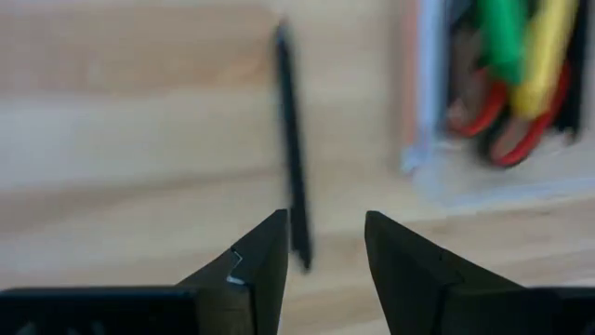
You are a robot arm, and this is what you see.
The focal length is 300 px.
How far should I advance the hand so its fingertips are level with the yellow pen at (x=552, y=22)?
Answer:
8.3 centimeters
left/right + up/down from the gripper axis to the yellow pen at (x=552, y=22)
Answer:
12.6 centimeters right; 7.5 centimeters up
